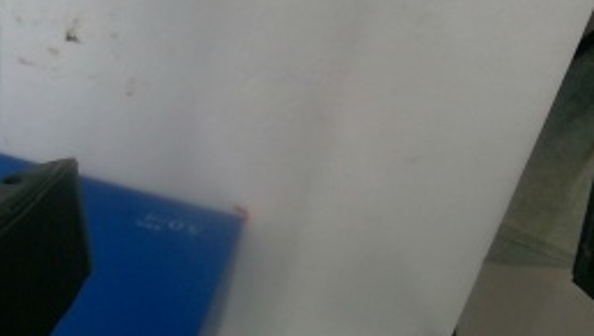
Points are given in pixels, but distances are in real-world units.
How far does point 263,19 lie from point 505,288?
981 millimetres

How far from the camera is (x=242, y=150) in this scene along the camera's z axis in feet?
0.92

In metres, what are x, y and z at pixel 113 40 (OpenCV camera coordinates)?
(-0.099, -0.069, 0.263)

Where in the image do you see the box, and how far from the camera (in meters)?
[139,307], 0.206 meters

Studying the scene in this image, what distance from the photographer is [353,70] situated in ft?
0.86

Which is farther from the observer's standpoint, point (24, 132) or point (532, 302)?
point (532, 302)

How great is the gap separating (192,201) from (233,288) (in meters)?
0.06

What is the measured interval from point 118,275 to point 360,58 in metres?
0.16

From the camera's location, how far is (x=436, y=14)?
0.25 m

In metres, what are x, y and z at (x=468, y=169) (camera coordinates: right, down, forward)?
(0.093, 0.000, 0.275)

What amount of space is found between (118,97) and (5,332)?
222mm

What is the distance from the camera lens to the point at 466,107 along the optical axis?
10.38 inches

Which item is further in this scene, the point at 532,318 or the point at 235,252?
the point at 532,318

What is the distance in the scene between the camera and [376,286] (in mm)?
305

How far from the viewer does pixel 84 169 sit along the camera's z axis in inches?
11.47

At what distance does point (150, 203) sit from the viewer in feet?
0.93

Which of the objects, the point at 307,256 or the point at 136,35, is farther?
the point at 307,256

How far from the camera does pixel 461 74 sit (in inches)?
10.16
